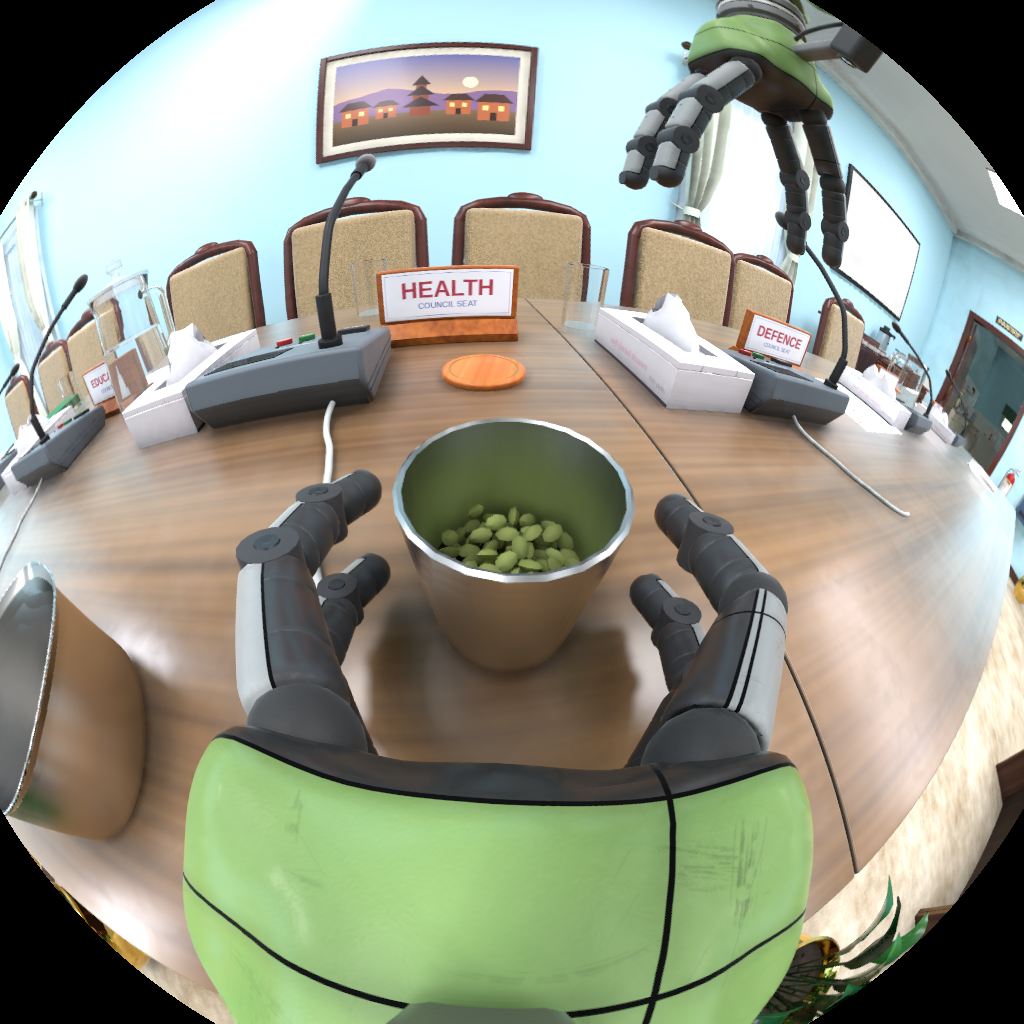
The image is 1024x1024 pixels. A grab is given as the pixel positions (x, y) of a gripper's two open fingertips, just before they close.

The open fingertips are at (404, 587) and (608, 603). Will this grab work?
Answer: Yes

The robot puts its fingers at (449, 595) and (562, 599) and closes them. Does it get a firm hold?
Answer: No

